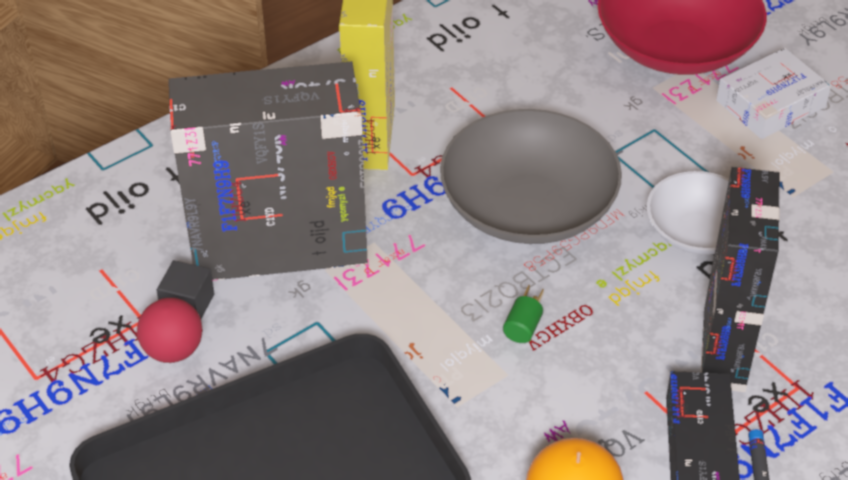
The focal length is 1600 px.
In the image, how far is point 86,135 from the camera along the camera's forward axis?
253.2 centimetres

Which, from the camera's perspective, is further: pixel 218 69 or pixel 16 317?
pixel 218 69

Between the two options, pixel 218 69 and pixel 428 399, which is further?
pixel 218 69

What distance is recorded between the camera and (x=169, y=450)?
4.235 feet

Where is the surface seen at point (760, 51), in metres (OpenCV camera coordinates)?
(0.342, -0.192, 1.625)

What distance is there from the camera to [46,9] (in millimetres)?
2358

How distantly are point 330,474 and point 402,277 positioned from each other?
21.9cm

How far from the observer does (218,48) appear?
2.233m

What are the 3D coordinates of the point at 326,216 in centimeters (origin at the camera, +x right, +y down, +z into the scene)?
(-8.4, -2.0, 137.7)

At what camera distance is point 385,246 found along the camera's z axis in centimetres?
144.5

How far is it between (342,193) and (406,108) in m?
0.234

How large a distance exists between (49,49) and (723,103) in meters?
1.225

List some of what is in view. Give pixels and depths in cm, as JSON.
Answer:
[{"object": "charger", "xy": [523, 318], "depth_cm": 135.3}, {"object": "box", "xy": [773, 93], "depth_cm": 153.7}]

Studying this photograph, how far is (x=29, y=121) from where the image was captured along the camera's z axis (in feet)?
8.460

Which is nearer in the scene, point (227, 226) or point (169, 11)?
point (227, 226)

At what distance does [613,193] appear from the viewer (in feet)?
4.736

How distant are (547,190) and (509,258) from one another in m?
0.090

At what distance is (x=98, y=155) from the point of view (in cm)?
152.6
